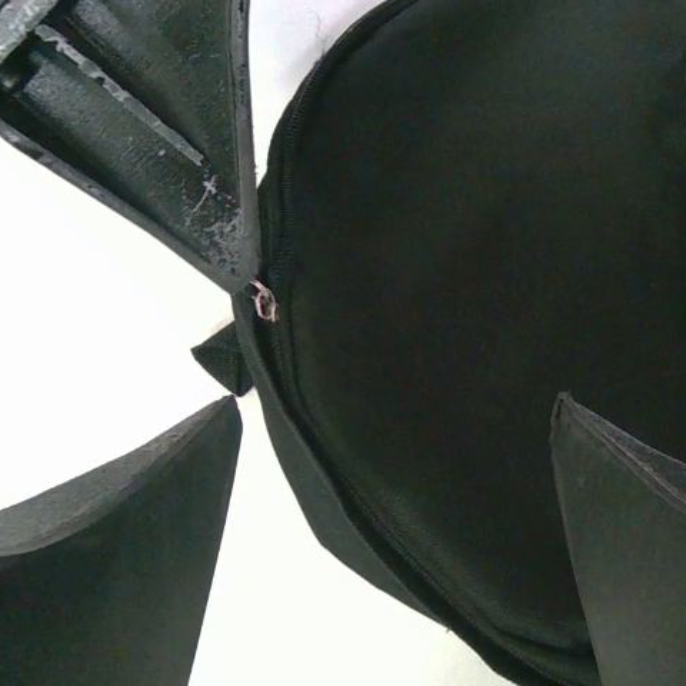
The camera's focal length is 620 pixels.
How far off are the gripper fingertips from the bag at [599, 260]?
5.8in
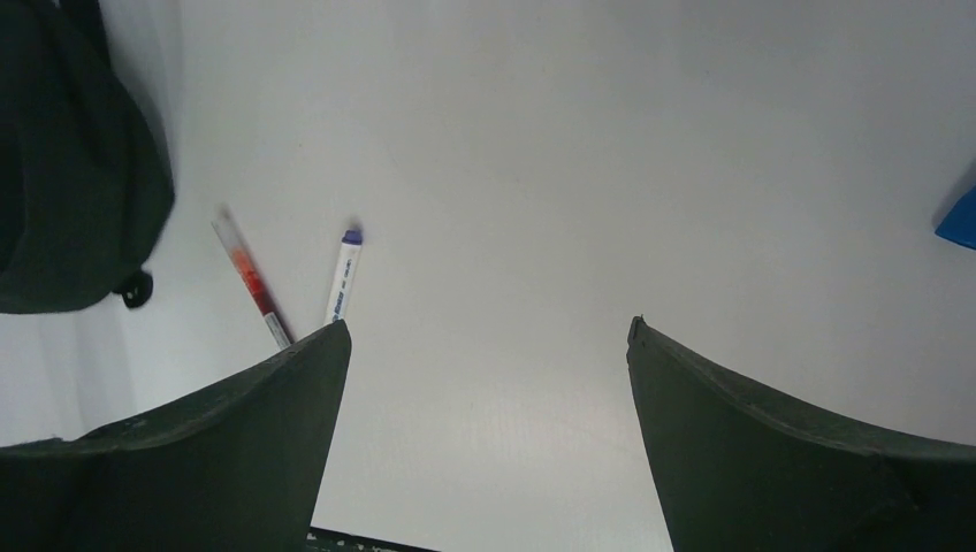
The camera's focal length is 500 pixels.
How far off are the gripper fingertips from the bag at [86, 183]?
14.0in
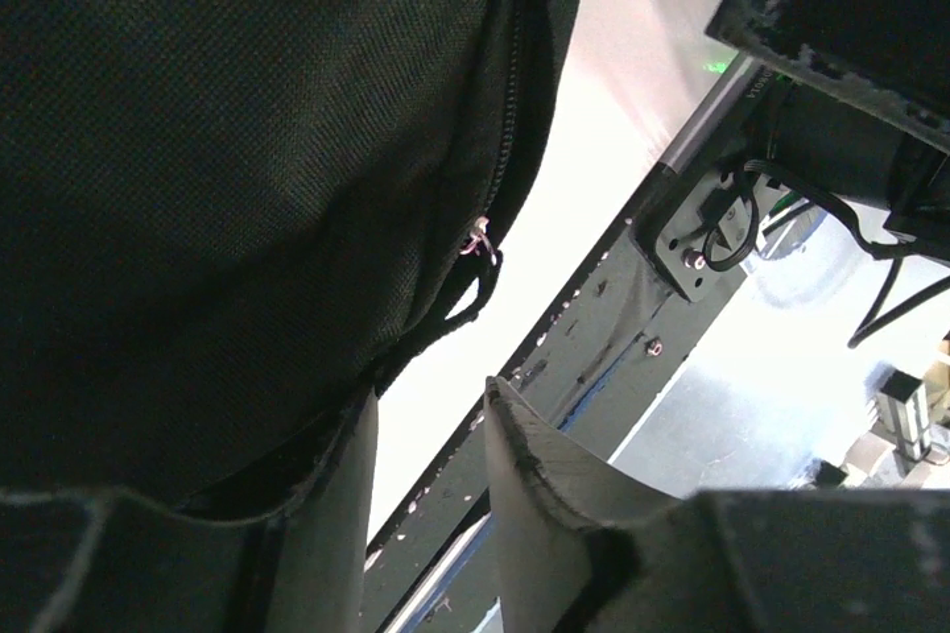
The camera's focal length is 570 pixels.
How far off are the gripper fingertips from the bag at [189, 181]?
3.0in
